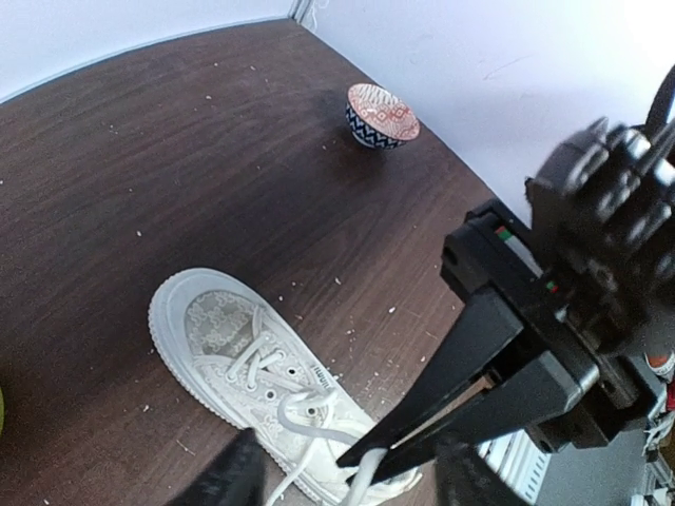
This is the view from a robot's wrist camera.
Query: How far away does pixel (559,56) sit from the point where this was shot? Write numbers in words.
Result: Four hundred fifty-five millimetres
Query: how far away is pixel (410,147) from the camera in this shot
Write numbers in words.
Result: Five hundred fifty-two millimetres
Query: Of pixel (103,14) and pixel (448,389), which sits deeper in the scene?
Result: Pixel (103,14)
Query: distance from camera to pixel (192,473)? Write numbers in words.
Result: Two hundred twenty-seven millimetres
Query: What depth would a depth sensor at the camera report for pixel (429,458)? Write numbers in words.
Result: One hundred millimetres
